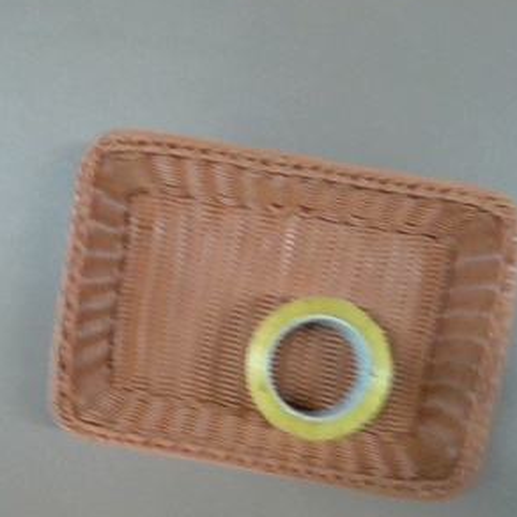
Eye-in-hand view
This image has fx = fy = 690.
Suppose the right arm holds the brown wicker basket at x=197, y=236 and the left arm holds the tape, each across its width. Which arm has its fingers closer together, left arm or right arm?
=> Left arm.
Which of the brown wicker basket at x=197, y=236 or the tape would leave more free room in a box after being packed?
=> The tape.
